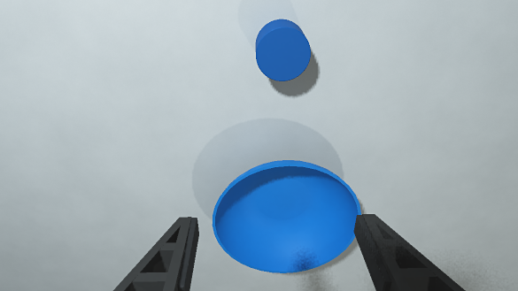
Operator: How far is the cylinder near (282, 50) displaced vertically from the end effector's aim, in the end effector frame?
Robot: 2.6 centimetres up.
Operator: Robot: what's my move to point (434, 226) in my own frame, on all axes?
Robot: 21.4 centimetres right / 19.6 centimetres down / 20.0 centimetres forward.
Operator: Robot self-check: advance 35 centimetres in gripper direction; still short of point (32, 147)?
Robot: No.
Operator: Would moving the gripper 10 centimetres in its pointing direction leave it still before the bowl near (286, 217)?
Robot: Yes.
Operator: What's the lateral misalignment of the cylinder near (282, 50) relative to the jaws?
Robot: 1.6 centimetres right.
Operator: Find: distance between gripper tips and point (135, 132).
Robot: About 24.6 centimetres.
